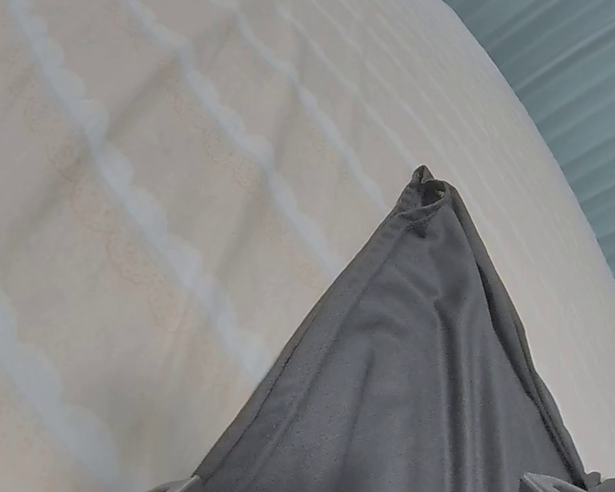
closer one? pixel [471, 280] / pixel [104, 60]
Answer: pixel [104, 60]
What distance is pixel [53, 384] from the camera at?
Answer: 4 inches
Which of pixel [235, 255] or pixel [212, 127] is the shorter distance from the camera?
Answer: pixel [235, 255]
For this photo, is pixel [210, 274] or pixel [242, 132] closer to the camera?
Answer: pixel [210, 274]
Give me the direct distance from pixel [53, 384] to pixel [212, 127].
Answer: 6 inches
